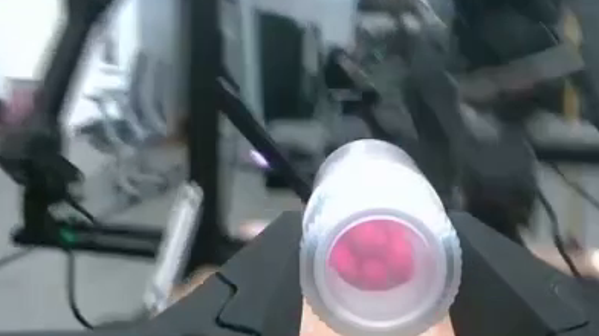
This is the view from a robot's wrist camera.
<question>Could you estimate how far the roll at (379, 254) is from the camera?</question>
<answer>The roll at (379, 254) sits about 9.0 cm away.</answer>
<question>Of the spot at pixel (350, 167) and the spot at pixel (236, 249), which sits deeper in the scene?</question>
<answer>It would be the spot at pixel (236, 249).</answer>
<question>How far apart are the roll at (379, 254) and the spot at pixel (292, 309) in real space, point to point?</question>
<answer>About 1.8 cm apart.</answer>
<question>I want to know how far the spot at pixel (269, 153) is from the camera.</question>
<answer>The camera is 60.7 cm from the spot at pixel (269, 153).</answer>
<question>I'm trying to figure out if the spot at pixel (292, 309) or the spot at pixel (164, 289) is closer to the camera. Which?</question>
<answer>The spot at pixel (292, 309) is the nearer one.</answer>
